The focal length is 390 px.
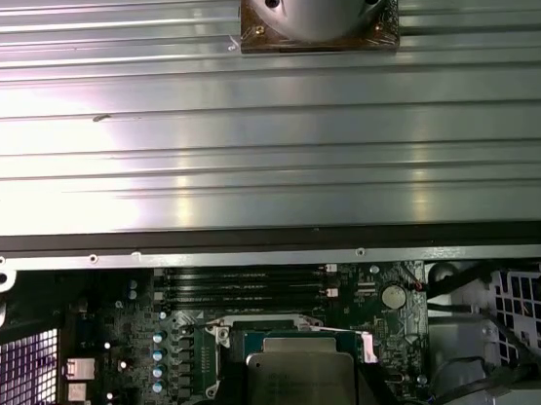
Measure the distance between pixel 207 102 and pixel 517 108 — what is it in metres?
0.308

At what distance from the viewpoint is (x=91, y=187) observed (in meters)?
0.390

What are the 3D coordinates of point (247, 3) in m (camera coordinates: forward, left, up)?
(0.398, 0.024, 0.203)

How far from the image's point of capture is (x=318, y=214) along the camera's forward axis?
37.7cm

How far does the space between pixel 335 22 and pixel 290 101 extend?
0.083 m

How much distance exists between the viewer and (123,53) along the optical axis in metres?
0.407

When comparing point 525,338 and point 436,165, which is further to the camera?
point 436,165

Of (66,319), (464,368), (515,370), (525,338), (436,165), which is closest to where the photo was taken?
(515,370)

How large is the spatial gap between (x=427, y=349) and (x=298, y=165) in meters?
0.204

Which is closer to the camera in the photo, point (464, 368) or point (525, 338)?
point (525, 338)

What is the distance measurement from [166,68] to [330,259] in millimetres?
301

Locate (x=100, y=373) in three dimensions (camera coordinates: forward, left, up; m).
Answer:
(0.322, 0.145, -0.146)

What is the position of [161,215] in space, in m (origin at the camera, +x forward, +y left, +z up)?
(0.383, 0.108, -0.013)

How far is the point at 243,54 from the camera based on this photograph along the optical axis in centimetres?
40.1

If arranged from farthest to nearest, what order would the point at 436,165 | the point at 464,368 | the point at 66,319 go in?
the point at 436,165, the point at 464,368, the point at 66,319

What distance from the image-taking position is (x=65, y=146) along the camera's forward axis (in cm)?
39.6

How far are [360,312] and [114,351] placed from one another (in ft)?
0.717

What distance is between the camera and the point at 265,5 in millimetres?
369

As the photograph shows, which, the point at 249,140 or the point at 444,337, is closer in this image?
the point at 444,337

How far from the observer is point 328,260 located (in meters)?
0.195

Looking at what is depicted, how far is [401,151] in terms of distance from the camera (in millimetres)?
381

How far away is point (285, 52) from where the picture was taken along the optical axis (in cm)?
39.9

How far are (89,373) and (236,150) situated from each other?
236 millimetres
